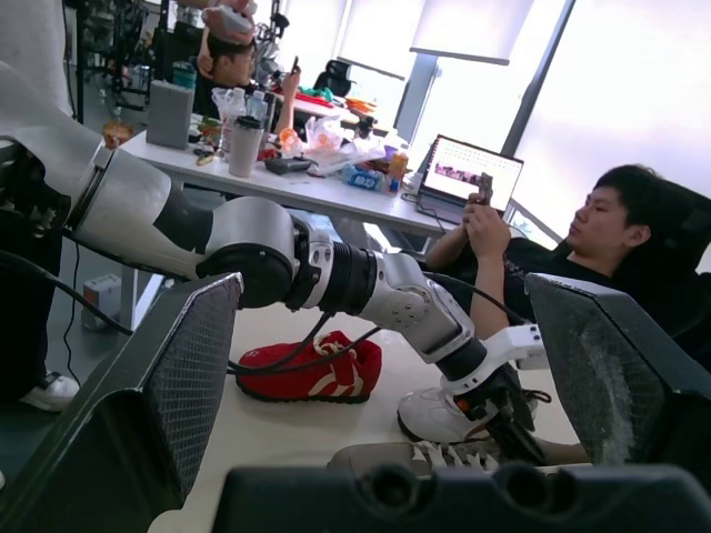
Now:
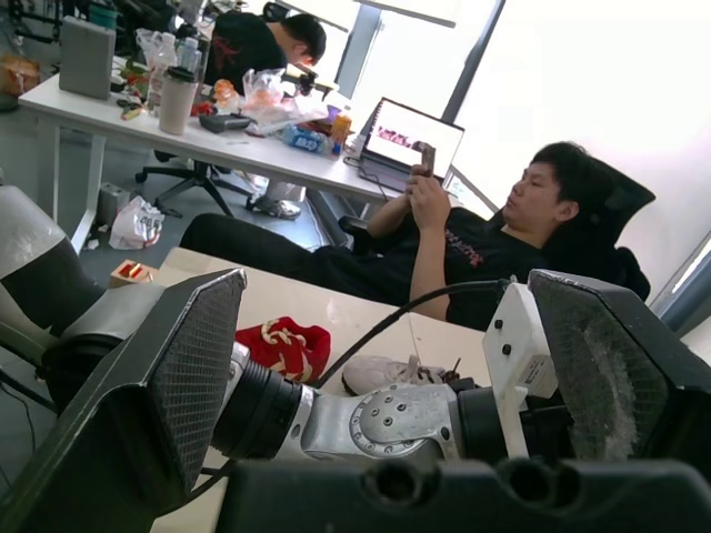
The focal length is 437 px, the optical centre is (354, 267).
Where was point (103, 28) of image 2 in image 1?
[184, 87]
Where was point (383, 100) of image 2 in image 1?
[439, 137]
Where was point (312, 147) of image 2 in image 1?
[370, 184]
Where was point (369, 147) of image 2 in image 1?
[426, 183]
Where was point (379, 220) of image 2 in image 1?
[436, 252]
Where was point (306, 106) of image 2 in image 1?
[364, 147]
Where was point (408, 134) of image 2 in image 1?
[465, 169]
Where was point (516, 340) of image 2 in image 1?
hidden
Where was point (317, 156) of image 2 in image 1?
[374, 192]
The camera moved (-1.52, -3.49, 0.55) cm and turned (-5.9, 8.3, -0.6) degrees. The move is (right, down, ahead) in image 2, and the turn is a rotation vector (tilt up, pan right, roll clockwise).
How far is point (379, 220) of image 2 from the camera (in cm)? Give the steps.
Same point in image 1: (436, 252)
Lens distortion: small
With the camera's turn undone = (436, 252) rotated by (5.9, -8.3, 0.6) degrees = (373, 208)
Parallax in y = 208 − 220 = -12 px
Pixels from centre = 208 − 267 = -59 px
Depth = (focal length × move down − pixels from centre × move ahead) / parallax = (437 × (-3.49) − (-59) × 0.55) / (-12) = (-1525.13 − (-32.45)) / (-12) = -1492.68 / (-12) = 124.4 cm
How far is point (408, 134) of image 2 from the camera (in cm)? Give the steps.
Same point in image 1: (465, 169)
Lens distortion: small
With the camera's turn undone = (465, 169) rotated by (5.9, -8.3, 0.6) degrees = (403, 125)
Parallax in y = 125 − 134 = -9 px, too small to triangulate
Estimated depth ≈ 155.2 cm
